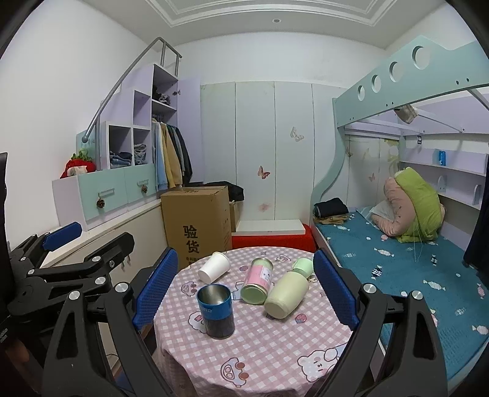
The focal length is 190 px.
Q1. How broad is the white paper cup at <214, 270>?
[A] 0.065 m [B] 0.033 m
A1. A

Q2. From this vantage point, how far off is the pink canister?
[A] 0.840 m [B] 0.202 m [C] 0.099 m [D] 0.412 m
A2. D

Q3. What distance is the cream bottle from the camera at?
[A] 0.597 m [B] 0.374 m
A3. B

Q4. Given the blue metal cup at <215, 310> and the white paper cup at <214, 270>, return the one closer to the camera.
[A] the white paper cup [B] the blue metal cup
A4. B

